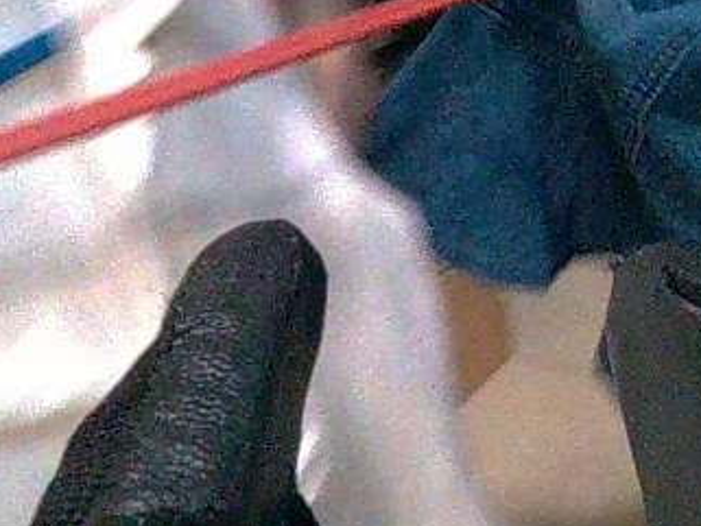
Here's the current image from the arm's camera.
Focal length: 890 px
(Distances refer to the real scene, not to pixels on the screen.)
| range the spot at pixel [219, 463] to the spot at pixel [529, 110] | 0.326 m. |
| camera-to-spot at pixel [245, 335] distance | 0.077 m. |
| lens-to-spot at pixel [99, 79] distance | 0.277 m. |
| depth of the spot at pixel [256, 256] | 0.090 m. |
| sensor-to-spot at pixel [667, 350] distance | 0.084 m. |
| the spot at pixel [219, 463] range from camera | 0.066 m. |
